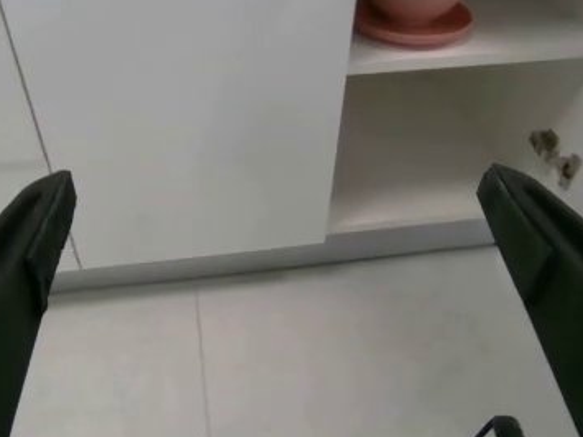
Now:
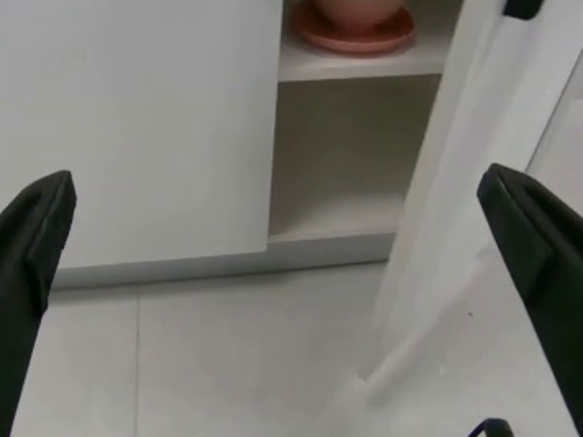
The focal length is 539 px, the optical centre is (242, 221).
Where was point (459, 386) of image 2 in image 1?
[520, 371]
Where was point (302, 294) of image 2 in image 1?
[358, 286]
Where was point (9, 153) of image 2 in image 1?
[86, 151]
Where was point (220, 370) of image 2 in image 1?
[285, 360]
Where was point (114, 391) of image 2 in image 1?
[183, 383]
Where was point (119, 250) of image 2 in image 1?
[184, 245]
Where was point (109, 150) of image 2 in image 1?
[183, 145]
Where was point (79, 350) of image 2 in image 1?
[145, 344]
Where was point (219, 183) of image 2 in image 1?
[284, 176]
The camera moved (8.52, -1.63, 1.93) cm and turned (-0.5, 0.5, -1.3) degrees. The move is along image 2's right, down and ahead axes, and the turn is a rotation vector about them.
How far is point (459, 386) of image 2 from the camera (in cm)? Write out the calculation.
Match in image 1: (520, 371)
Lens distortion: small
Without the rotation = (520, 371) rotated by (0.5, -0.5, 1.3) degrees = (510, 371)
Parallax in x = 510 - 459 = 51 px
Pixels from centre = 510 - 242 = 268 px
Depth = (focal length * move right - pixels from centre * move ahead) / parallax = (539 * 8.52 - 268 * 1.93) / 51 = (4592.28 - 517.24) / 51 = 4075.04 / 51 = 79.9 cm
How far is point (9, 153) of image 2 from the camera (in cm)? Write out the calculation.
Match in image 1: (86, 151)
Lens distortion: small
Without the rotation = (86, 151) rotated by (0.5, -0.5, 1.3) degrees = (82, 142)
Parallax in x = 82 - 9 = 73 px
Pixels from centre = 82 - 242 = -160 px
Depth = (focal length * move right - pixels from centre * move ahead) / parallax = (539 * 8.52 - (-160) * 1.93) / 73 = (4592.28 - (-308.8)) / 73 = 4901.08 / 73 = 67.1 cm
